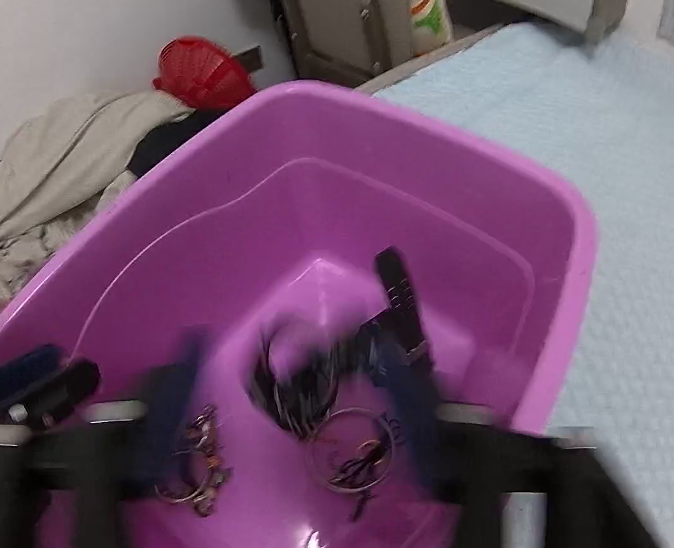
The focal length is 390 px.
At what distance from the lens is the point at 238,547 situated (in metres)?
0.259

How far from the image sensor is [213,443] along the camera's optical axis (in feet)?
1.007

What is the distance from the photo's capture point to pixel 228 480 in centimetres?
29.1

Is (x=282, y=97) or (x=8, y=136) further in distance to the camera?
(x=8, y=136)

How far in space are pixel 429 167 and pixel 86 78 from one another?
1.101m

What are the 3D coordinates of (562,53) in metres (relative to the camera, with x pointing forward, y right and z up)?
(0.636, 0.500, 0.449)

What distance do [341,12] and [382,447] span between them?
80.2cm

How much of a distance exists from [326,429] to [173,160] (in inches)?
9.57

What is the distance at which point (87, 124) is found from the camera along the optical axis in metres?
0.730

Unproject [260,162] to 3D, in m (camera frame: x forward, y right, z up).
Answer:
(0.292, -0.059, 0.087)

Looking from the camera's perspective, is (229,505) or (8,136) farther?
(8,136)

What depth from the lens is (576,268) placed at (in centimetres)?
17.3

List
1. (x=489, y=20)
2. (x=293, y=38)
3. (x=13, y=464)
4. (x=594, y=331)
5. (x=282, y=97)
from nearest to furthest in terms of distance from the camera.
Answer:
(x=13, y=464), (x=282, y=97), (x=594, y=331), (x=489, y=20), (x=293, y=38)

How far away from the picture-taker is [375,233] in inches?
13.18

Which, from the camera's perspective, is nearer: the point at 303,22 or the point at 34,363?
the point at 34,363

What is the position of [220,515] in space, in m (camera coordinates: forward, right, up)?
(0.274, -0.090, -0.206)

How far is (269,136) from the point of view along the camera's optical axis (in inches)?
11.22

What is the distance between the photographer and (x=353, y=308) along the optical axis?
374 mm

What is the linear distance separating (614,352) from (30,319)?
1.615 feet

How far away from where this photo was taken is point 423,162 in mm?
257

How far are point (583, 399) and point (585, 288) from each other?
0.207 meters

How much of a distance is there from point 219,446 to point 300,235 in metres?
0.211

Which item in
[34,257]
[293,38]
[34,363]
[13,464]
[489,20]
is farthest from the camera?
[293,38]
